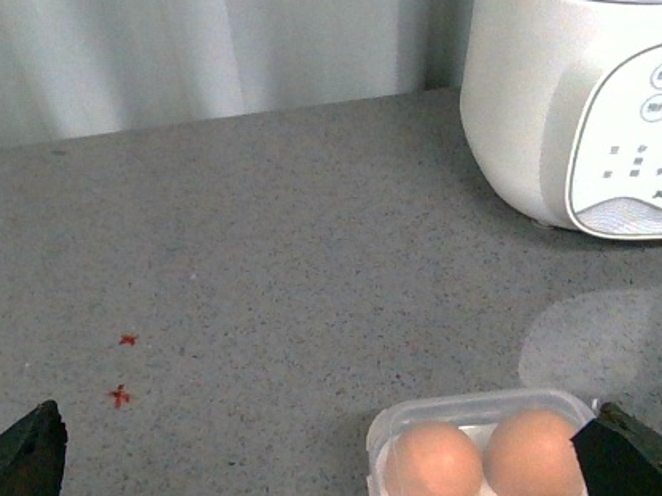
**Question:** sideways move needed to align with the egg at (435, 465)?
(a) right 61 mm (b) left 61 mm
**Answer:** a

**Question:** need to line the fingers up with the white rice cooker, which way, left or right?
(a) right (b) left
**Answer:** a

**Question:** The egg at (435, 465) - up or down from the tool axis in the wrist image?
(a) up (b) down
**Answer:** b

